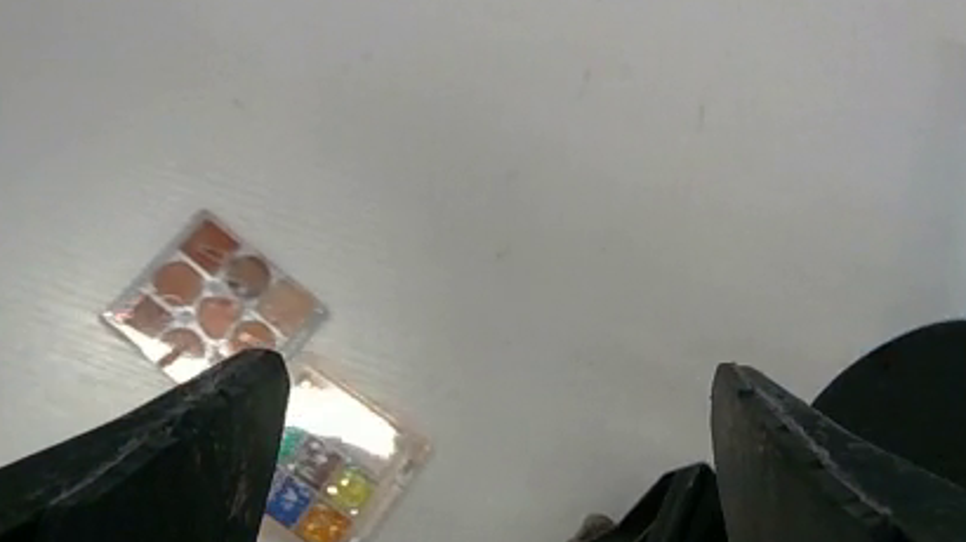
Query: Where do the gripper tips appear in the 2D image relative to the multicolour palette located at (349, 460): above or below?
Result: Above
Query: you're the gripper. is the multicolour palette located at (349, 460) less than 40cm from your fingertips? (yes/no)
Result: Yes
